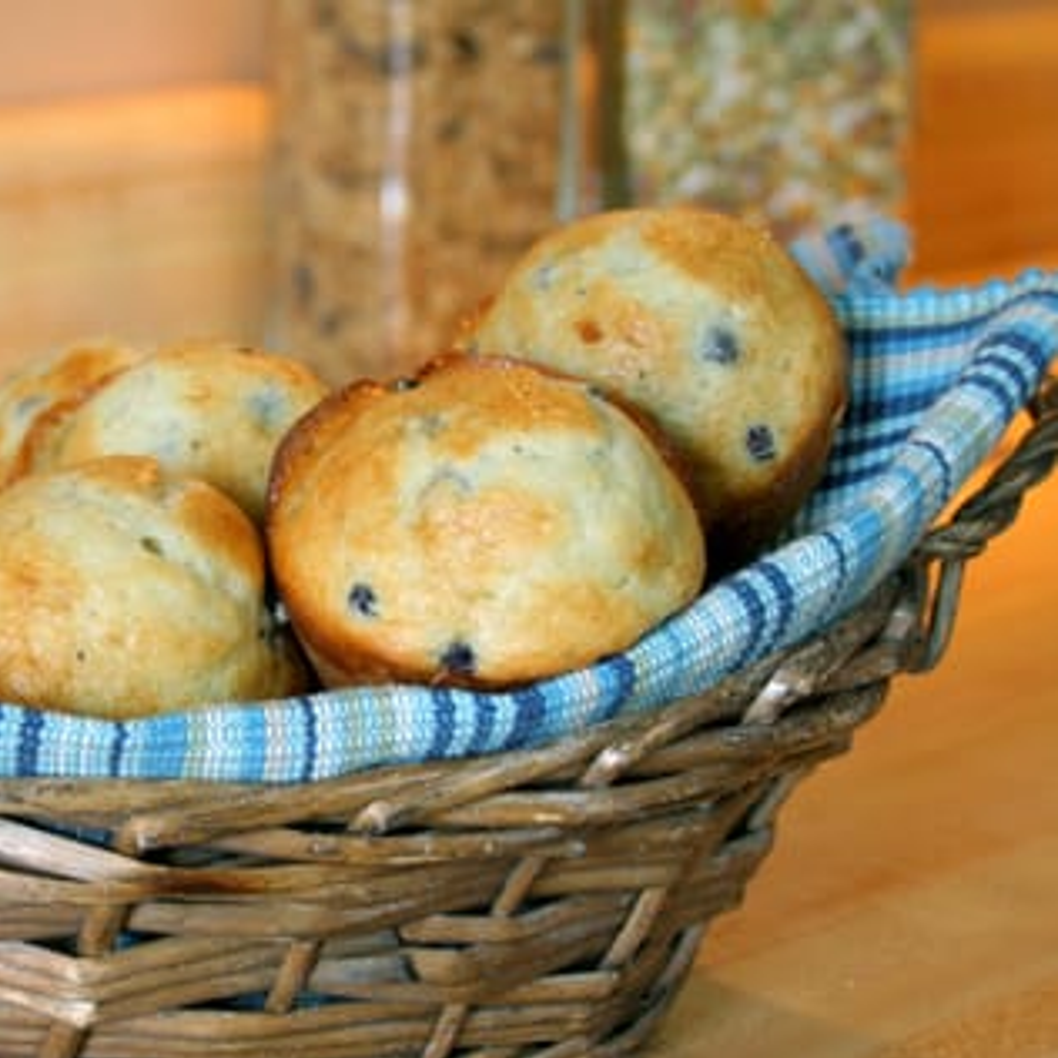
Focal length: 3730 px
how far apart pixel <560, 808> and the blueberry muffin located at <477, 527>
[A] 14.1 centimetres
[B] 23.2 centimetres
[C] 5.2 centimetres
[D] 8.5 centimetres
C
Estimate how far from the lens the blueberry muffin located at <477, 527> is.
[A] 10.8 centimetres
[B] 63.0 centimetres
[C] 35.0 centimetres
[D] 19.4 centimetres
B
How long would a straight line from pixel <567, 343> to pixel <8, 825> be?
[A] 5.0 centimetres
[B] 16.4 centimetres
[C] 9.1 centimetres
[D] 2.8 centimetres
B
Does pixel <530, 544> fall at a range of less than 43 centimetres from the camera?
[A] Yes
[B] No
B
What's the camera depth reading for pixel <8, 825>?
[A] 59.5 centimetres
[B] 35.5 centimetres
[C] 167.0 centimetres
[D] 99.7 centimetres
A
